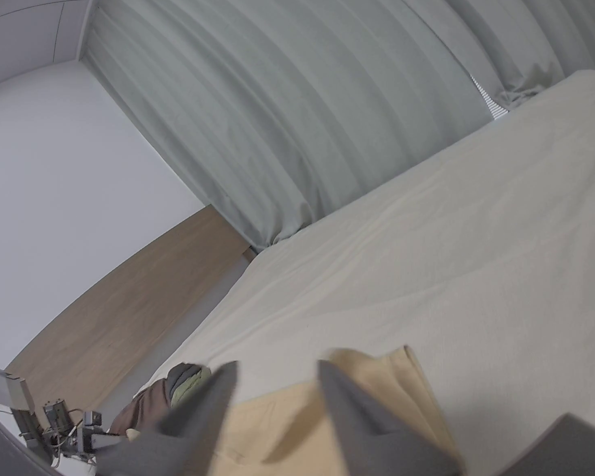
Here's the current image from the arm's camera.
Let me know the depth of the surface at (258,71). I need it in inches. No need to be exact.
32 in
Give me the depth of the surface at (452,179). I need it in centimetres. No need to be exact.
48 cm
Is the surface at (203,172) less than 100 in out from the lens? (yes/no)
yes
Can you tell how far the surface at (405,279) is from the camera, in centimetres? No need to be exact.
32 cm
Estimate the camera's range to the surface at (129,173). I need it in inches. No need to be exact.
41 in
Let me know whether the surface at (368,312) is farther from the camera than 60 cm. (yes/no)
no
